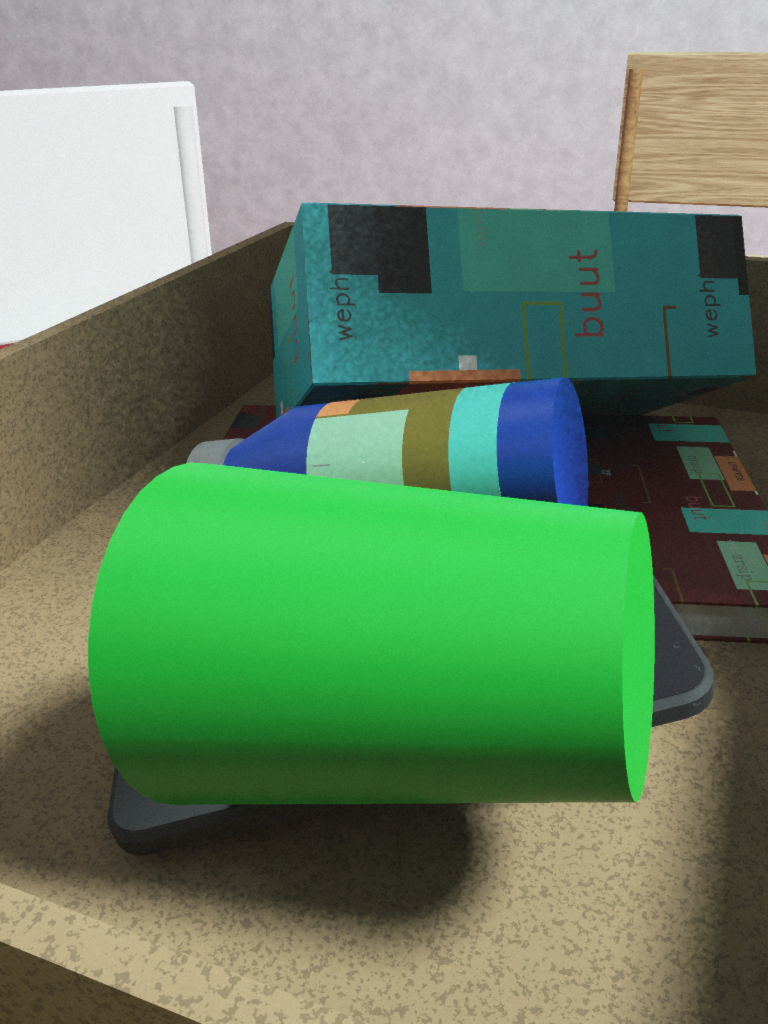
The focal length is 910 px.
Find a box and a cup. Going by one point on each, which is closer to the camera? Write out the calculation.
Box: at (509, 304), depth ≈ 31.8 cm
Cup: at (371, 644), depth ≈ 15.7 cm
Compare the depths: 15.7 < 31.8
Closer: cup
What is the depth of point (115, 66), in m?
3.626
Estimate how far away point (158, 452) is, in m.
0.405
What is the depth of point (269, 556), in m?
0.167
